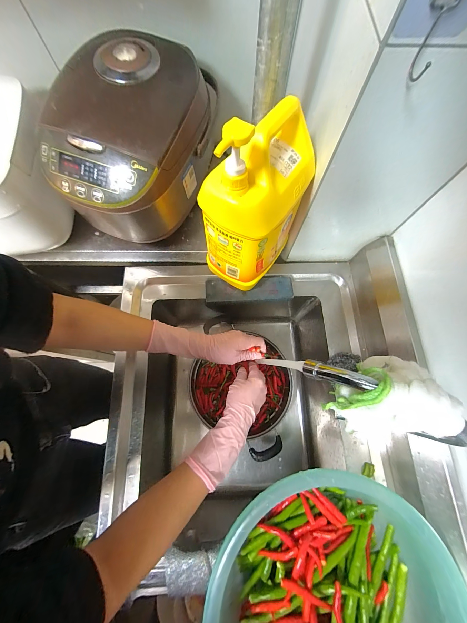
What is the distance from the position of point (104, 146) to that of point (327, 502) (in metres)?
0.69

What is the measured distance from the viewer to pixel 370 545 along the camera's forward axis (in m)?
0.40

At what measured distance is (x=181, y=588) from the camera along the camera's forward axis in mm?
389

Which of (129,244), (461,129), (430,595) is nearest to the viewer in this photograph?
(461,129)

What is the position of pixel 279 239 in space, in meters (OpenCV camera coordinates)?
(0.084, -0.131, 0.415)

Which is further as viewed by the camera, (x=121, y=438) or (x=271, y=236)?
(x=121, y=438)

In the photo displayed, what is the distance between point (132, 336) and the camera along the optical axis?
0.35 meters

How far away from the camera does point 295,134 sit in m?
0.33

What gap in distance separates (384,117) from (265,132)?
139mm

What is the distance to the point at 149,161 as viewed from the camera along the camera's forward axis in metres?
0.37

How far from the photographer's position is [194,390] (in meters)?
0.70

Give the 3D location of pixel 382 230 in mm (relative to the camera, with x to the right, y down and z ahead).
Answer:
(306, -167, 467)

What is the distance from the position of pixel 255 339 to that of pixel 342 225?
0.28 m

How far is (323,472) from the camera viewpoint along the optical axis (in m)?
0.35

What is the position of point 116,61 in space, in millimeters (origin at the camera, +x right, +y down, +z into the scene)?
(-187, -402, 364)

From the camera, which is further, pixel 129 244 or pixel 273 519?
pixel 129 244

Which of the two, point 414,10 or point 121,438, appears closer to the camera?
point 414,10

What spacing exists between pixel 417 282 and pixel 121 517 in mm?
784

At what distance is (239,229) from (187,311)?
378 mm

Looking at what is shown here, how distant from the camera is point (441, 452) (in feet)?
1.24

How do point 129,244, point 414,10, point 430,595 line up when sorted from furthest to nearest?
point 129,244 → point 430,595 → point 414,10

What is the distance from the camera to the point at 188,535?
44.5cm

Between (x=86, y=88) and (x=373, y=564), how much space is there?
0.91 metres
